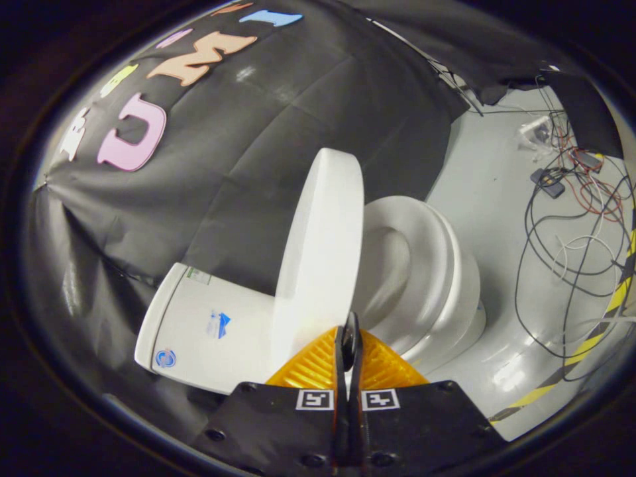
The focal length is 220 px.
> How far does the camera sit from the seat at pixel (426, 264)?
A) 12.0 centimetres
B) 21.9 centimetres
B
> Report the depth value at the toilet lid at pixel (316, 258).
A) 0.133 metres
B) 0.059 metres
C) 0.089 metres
A
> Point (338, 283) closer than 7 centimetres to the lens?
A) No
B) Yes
A
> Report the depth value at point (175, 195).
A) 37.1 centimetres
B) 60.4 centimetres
B
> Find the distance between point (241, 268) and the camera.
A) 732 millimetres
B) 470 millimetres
A
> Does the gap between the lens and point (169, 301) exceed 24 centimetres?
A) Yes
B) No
A
